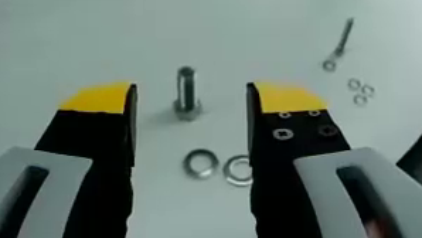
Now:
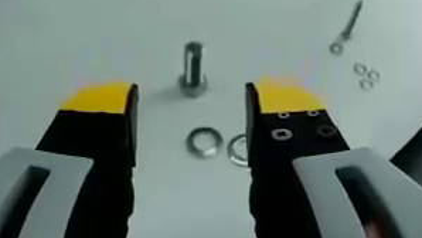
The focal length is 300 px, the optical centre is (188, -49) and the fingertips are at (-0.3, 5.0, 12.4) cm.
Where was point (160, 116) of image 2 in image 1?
[156, 138]
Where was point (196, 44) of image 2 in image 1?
[188, 69]
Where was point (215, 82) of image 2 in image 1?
[210, 105]
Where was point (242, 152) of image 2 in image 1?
[239, 171]
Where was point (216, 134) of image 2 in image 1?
[212, 156]
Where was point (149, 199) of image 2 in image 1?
[148, 216]
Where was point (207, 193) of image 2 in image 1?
[205, 212]
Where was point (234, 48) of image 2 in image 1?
[227, 70]
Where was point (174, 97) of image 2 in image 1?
[170, 120]
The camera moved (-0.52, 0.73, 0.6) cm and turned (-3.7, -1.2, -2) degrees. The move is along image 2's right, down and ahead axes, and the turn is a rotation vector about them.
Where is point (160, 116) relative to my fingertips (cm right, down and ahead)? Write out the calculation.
In image 1: (156, 138)
Lens distortion: too large to triangulate
Estimated depth ≈ 27.9 cm
Right of the camera ≈ -2.9 cm
Down from the camera ≈ 17.3 cm
Offset = (right, down, depth) − fingertips = (-2.9, 17.3, 27.9) − (-0.3, 5.0, 12.4) = (-2.6, 12.3, 15.5) cm
Between the fingers? no
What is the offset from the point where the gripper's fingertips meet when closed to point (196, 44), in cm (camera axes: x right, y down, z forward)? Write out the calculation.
In image 1: (188, 69)
Lens distortion: small
Corrected for the turn = (188, 69) rotated by (3.7, 1.2, 2) degrees = (191, 47)
Shift in x = 191 − 196 = -5 px, too small to triangulate
Estimated depth ≈ 28.9 cm
Right of the camera ≈ 0.8 cm
Down from the camera ≈ 9.3 cm
Offset = (right, down, depth) − fingertips = (0.8, 9.3, 28.9) − (-0.3, 5.0, 12.4) = (1.1, 4.3, 16.5) cm
Between the fingers? no
